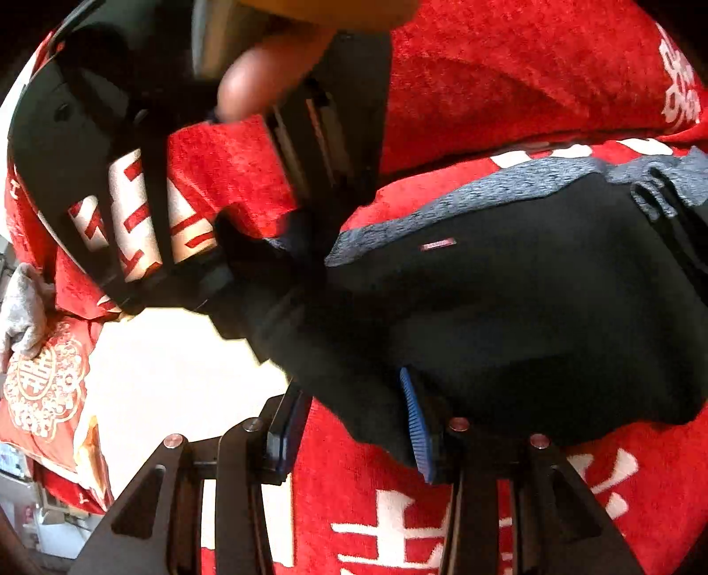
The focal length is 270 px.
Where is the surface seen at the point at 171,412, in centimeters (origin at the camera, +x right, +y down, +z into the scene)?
(-20.5, 12.5, 23.7)

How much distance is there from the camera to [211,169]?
224mm

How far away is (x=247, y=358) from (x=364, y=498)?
0.499ft

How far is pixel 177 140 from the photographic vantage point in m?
0.19

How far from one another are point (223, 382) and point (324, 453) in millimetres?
123

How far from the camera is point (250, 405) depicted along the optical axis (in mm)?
202

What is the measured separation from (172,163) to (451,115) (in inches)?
10.76

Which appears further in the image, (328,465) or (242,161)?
(242,161)

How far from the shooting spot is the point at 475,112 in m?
0.18

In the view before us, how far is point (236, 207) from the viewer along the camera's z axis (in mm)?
266

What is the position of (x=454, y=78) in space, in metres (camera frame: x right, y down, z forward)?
(0.081, -0.181, 0.155)

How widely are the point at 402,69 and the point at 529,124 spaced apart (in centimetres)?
14.0

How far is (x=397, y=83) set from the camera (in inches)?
6.46

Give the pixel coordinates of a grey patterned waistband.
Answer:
(465, 199)

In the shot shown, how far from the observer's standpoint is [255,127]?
0.19 m

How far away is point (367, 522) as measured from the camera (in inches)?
5.03

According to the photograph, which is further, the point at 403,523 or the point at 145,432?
the point at 145,432
